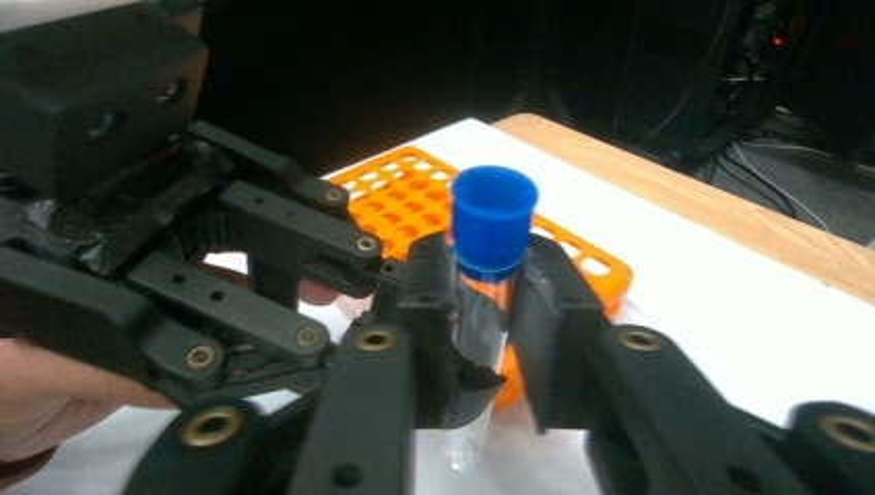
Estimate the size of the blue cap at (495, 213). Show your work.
Real size ≈ 2.0 cm
Edge pixels: (495, 166), (495, 279)
Size in the image = 279 − 166 = 113 px
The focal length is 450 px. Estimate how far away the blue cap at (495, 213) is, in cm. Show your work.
Depth = focal length × real size ÷ size in the image = 450 × 2.0 ÷ 113 = 8.0 cm
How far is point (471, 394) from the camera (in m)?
0.09
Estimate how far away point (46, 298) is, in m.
0.09
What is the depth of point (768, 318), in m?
0.30
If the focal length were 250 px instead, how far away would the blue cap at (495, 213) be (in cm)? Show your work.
Depth = focal length × real size ÷ size in the image = 250 × 2.0 ÷ 113 = 4.4 cm
